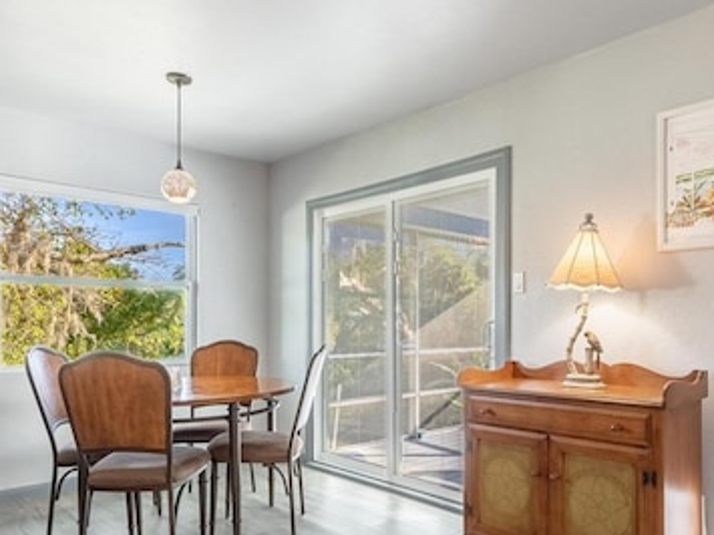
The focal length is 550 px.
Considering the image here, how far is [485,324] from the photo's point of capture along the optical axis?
127 inches

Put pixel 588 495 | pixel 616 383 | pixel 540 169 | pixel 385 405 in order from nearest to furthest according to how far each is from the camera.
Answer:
1. pixel 588 495
2. pixel 616 383
3. pixel 540 169
4. pixel 385 405

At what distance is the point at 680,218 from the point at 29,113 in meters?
3.84

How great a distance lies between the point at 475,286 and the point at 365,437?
1431mm

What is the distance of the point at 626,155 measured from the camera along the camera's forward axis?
106 inches

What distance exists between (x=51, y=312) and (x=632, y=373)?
3562 millimetres

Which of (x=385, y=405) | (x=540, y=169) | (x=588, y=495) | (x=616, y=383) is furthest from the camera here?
(x=385, y=405)

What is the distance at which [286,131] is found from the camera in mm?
4098

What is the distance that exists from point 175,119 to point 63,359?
175cm

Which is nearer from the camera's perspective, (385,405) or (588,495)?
(588,495)

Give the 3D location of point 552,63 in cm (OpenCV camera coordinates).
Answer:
(103, -105, 301)

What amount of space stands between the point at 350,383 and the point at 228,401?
5.56 feet

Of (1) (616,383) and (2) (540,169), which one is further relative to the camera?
(2) (540,169)

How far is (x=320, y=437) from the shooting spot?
4308 mm

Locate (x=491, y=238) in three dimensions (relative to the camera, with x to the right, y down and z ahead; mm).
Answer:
(791, -152, 3243)

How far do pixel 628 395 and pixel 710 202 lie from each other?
911 mm

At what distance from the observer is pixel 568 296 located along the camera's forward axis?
2.83m

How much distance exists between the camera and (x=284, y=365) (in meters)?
4.62

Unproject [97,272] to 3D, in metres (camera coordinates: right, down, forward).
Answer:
(-1.82, 0.06, 3.97)

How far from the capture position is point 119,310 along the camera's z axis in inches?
159

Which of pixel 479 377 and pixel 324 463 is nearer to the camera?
pixel 479 377

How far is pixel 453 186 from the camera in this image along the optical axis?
351 centimetres

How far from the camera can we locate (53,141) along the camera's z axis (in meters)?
3.83
